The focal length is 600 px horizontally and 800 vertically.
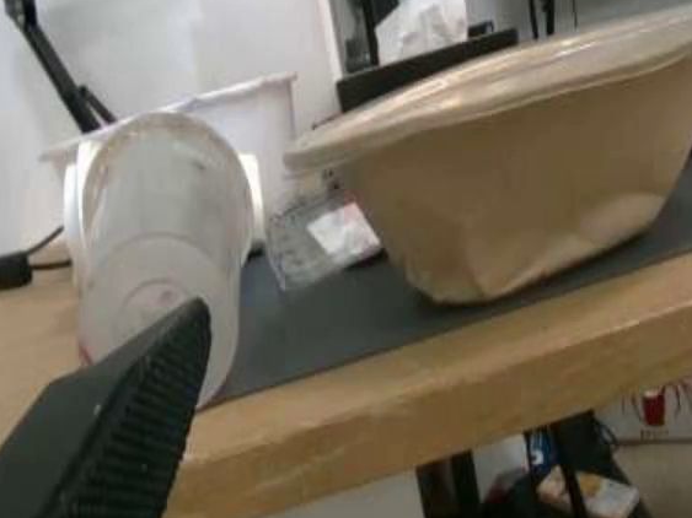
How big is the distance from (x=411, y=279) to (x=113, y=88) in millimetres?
692

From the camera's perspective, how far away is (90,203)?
32.2cm

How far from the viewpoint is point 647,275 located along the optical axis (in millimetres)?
219

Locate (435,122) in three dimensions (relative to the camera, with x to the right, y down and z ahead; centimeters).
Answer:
(2.9, -3.2, 18.8)

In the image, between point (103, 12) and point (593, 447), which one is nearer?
point (103, 12)

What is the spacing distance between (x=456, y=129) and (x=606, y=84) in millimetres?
54

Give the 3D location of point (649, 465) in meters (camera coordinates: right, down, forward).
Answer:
(0.715, 0.367, 1.339)

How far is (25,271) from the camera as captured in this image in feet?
2.081

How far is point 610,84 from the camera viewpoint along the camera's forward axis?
196 millimetres

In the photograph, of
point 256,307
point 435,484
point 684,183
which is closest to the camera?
point 684,183

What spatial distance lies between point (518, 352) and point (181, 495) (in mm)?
120

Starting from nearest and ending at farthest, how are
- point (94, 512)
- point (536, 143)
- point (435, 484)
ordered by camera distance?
point (94, 512) → point (536, 143) → point (435, 484)

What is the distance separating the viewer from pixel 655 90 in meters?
0.203

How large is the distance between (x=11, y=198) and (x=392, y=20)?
1.808ft

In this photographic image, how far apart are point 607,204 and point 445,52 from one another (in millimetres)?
493

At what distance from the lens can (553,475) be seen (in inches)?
49.82

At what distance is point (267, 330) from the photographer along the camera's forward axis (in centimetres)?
29.5

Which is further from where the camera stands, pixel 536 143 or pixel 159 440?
pixel 536 143

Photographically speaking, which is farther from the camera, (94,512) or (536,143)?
(536,143)

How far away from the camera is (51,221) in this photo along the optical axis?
34.30 inches

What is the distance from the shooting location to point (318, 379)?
0.760 ft

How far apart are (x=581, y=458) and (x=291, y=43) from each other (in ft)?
3.157

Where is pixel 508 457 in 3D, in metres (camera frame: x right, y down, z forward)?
(0.335, 0.306, 1.195)
